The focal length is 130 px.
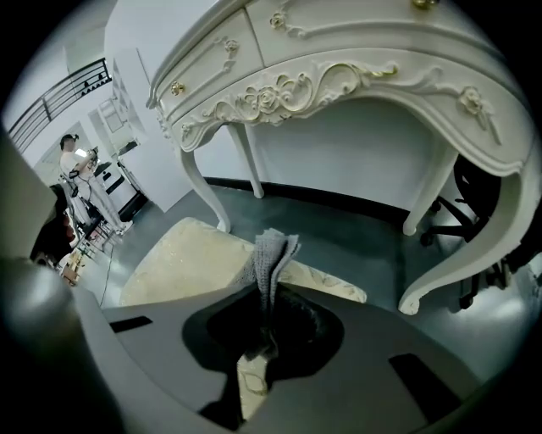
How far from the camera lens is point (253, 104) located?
16.7cm

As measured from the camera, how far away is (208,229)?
0.198 m

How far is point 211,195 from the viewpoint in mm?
594

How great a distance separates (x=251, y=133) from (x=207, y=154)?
61.7 cm

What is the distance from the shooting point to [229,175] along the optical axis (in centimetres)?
110.3

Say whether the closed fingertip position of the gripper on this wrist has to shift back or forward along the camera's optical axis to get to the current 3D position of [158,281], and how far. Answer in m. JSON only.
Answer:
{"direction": "forward", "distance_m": 0.032}

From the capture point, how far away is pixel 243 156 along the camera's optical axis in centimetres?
71.4

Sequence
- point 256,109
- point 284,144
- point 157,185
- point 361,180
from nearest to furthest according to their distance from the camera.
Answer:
1. point 256,109
2. point 361,180
3. point 284,144
4. point 157,185

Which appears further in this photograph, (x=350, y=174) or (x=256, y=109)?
(x=350, y=174)

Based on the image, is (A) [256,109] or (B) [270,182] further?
(B) [270,182]

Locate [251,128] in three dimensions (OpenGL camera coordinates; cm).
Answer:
(-10.6, 51.7, -65.0)

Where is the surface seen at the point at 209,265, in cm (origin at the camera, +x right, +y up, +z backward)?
(-7.3, -5.8, -14.2)

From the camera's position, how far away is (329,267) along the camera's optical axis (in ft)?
1.686

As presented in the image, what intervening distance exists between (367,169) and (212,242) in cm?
65.8

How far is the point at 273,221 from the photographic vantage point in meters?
0.786

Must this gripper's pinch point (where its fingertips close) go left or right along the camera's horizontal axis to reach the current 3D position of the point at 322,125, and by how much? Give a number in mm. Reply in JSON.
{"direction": "right", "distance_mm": 236}

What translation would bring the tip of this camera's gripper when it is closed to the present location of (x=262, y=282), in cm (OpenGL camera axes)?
(0.2, 0.1, 1.0)

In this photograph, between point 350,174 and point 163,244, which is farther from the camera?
point 350,174

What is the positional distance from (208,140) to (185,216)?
103.9 cm

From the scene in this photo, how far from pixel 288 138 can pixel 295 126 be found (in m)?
0.075

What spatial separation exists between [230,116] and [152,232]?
1.563 metres

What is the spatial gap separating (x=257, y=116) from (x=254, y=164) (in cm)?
62.3

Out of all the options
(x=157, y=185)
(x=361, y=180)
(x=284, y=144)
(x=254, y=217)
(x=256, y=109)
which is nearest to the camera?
(x=256, y=109)

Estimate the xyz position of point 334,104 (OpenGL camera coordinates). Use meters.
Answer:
(0.259, 0.447, -0.375)

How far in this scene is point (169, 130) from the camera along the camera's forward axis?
347 mm

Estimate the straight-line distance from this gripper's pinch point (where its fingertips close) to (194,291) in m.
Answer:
0.085

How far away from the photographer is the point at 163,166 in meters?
1.129
